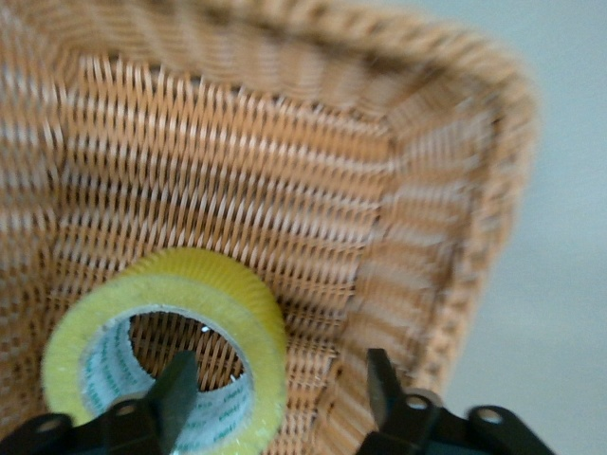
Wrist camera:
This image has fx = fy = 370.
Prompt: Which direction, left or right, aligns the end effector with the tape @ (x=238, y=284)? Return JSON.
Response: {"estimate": "left"}

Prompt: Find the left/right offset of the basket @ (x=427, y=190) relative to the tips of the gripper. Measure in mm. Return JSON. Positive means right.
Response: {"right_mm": 69}

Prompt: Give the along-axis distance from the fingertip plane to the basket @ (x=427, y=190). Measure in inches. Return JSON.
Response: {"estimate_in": 0.7}

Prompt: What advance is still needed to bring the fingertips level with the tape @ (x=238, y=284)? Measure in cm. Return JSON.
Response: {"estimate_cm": 2.0}

